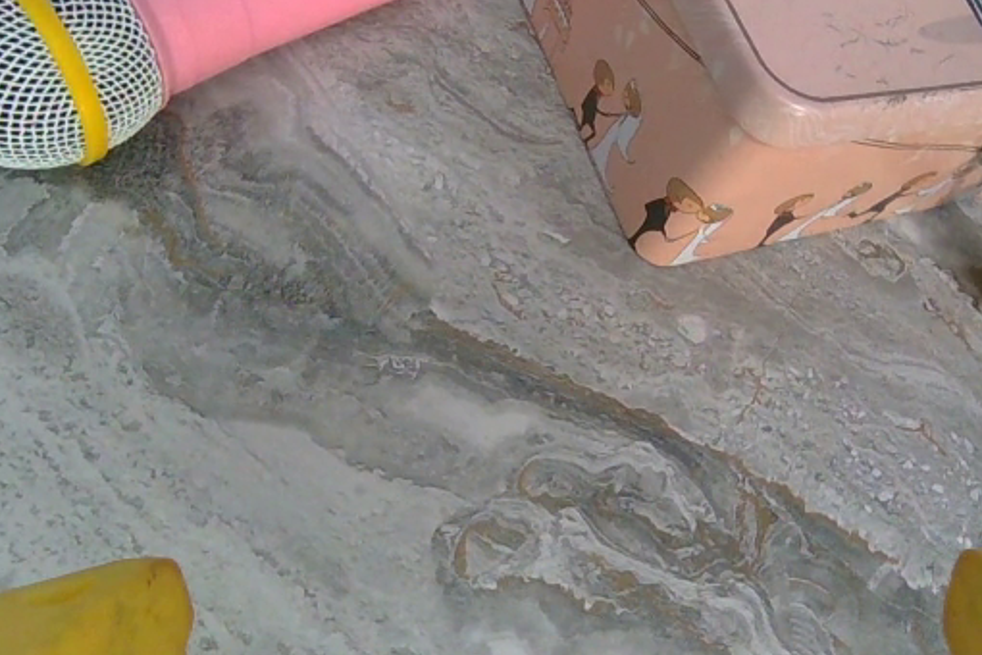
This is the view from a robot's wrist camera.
[request] To be centred horizontally in the shot, must the pink box at pixel (834, 33) move to the right or to the left?
A: right B: left
[reply] B
[request] Is 20 cm forward too short, in the sense that the gripper's fingertips would stop short of the pink box at pixel (834, 33)?
A: Yes B: No
[reply] B
